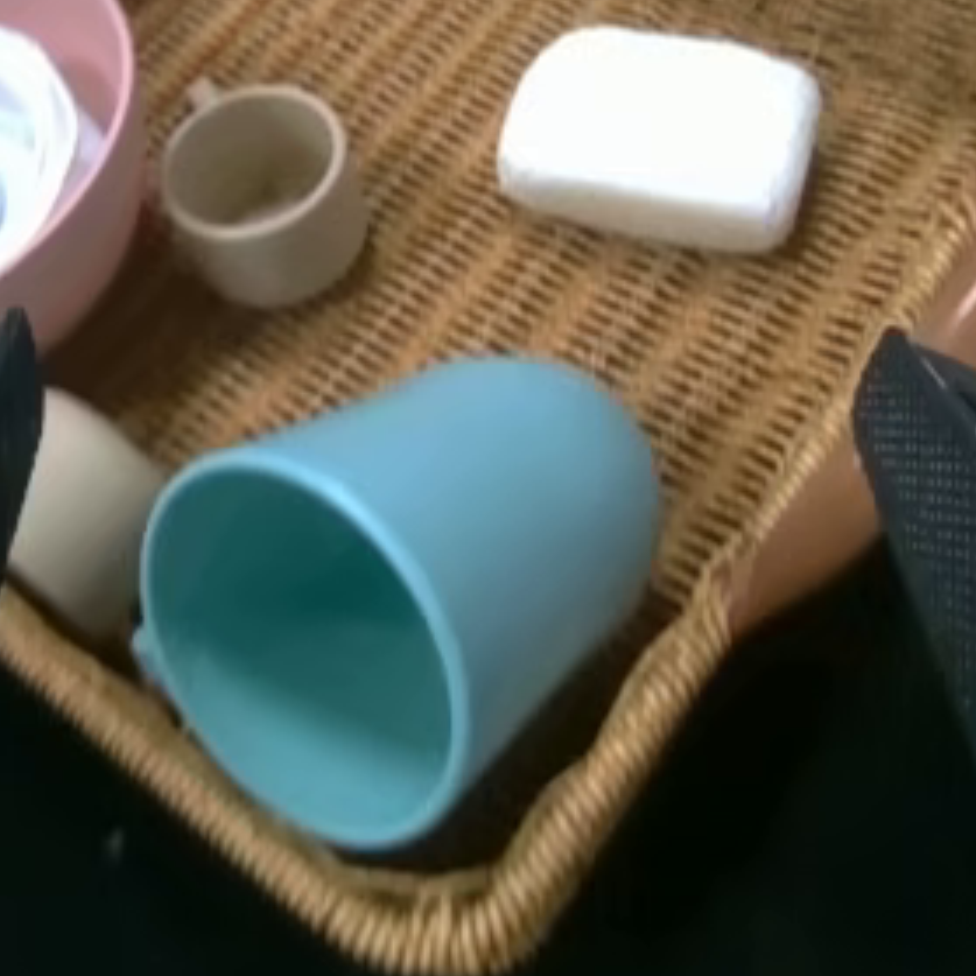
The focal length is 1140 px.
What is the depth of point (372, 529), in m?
0.196
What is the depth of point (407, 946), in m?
0.208
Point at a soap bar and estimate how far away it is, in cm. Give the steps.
Position in the image: (655, 148)
Edges: (511, 103), (809, 163)
Size in pixels = sqrt((809 - 511)^2 + (163 - 103)^2) = 304 px
True size: about 8.3 cm
Distance = focal length * true size / size in pixels = 1140 * 8.3 / 304 = 31.1 cm
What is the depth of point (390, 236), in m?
0.352
